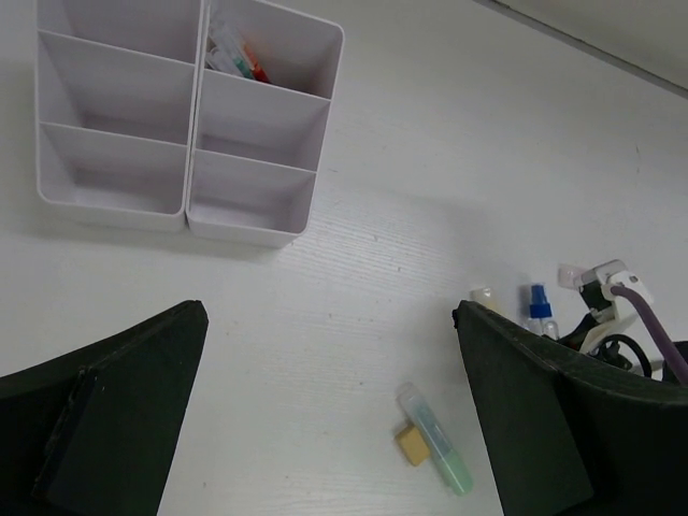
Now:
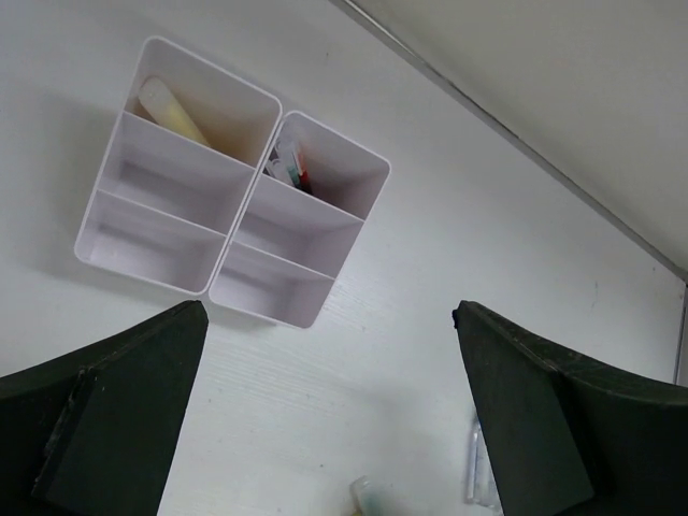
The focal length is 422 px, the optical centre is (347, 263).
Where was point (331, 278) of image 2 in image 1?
[312, 172]
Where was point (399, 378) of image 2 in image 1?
[426, 282]
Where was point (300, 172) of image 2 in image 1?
[250, 65]
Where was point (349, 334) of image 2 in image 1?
[361, 245]
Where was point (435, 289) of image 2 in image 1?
[447, 183]
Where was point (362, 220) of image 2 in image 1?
[328, 100]
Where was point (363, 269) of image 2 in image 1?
[361, 175]
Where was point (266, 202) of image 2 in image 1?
[228, 113]
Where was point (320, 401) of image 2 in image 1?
[345, 318]
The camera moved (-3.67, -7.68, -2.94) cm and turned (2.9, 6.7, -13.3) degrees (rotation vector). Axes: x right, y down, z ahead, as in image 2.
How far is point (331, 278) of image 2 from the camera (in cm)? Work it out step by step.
In image 1: (312, 172)
Lens distortion: small
Corrected for the turn = (312, 172) rotated by (-2.9, -6.7, 13.3) degrees = (282, 182)
Shift in y = 182 - 278 = -96 px
Pixels from centre = 182 - 263 = -81 px
Depth = (focal length × move down - pixels from centre × move ahead) / shift = (422 × (-7.68) - (-81) × (-2.94)) / (-96) = (-3240.96 - 238.14) / (-96) = -3479.1 / (-96) = 36.2 cm
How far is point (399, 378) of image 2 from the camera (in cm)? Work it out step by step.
In image 1: (426, 282)
Lens distortion: small
Corrected for the turn = (426, 282) rotated by (-2.9, -6.7, 13.3) degrees = (368, 315)
Shift in y = 315 - 378 = -63 px
Pixels from centre = 315 - 263 = 52 px
Depth = (focal length × move down - pixels from centre × move ahead) / shift = (422 × (-7.68) - 52 × (-2.94)) / (-63) = (-3240.96 - (-152.88)) / (-63) = -3088.08 / (-63) = 49.0 cm
